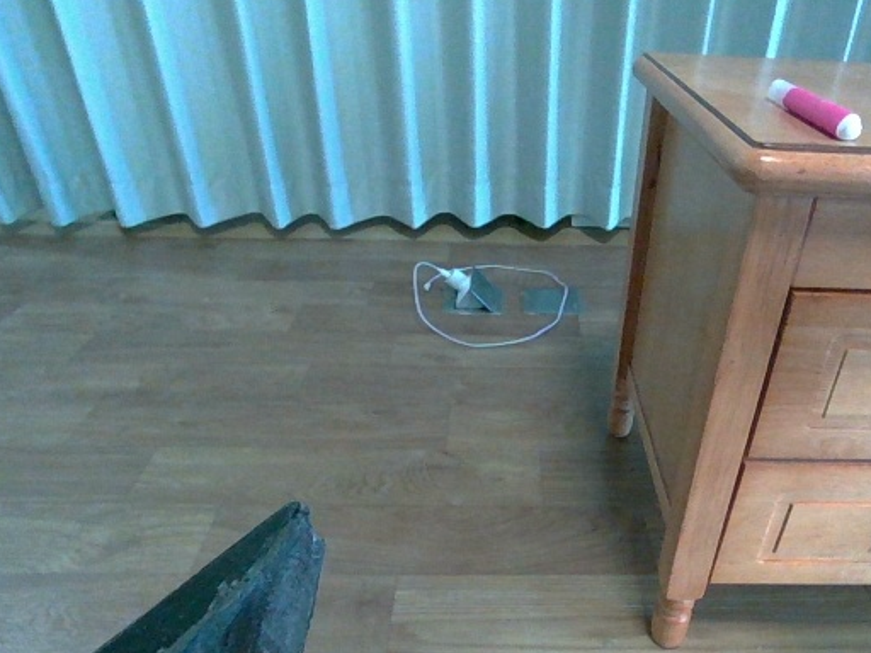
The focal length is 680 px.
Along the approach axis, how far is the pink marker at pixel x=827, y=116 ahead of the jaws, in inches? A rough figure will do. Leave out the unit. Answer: 15
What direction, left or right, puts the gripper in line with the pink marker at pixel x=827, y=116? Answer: right
